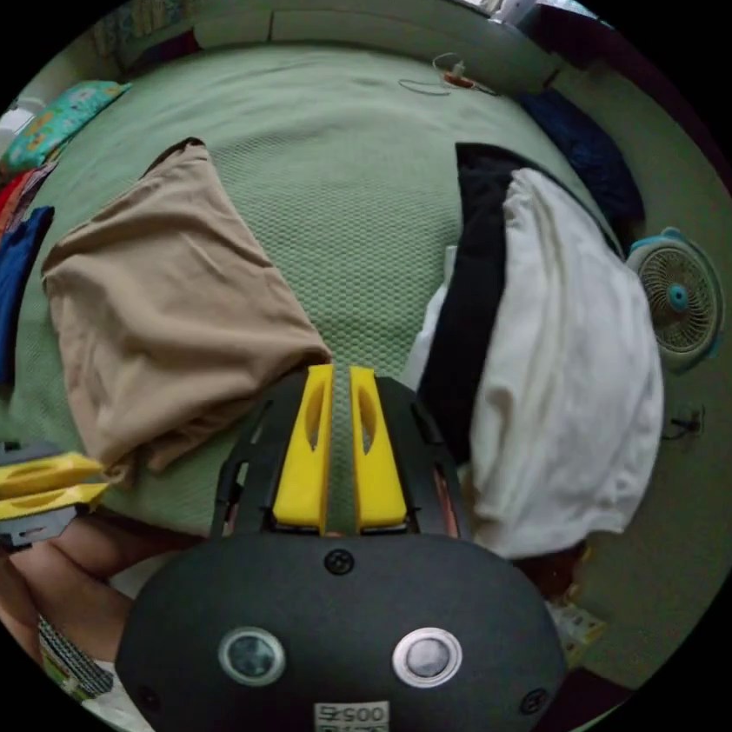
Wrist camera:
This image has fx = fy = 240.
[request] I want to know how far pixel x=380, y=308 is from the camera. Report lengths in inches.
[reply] Close to 9 inches.
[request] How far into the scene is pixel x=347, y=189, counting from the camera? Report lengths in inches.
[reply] 10 inches from the camera.
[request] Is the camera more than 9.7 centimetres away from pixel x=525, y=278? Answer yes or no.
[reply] yes
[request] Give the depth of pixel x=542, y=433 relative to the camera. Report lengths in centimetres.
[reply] It's 10 centimetres away.
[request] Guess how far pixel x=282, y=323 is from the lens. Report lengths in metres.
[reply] Pixel x=282, y=323 sits about 0.20 metres away.
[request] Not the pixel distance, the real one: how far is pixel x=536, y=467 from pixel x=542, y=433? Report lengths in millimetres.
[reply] Roughly 17 millimetres in a straight line.
